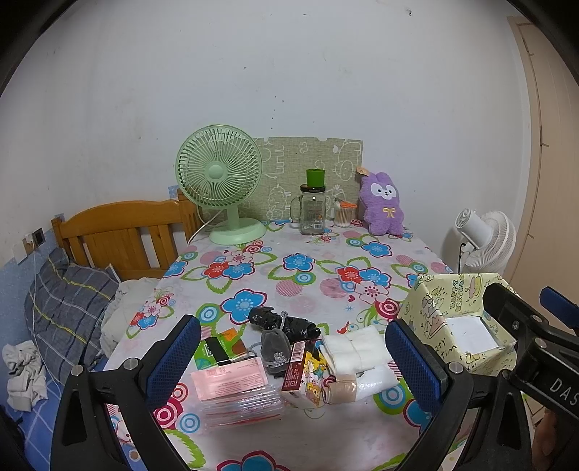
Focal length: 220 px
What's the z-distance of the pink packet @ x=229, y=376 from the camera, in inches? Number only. 9.5
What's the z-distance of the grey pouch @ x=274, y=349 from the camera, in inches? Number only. 9.8
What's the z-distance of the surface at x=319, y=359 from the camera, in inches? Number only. 9.9
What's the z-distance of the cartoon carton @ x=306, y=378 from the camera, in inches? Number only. 8.4
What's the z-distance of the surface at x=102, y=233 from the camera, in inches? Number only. 28.1
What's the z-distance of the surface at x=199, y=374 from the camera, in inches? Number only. 9.4
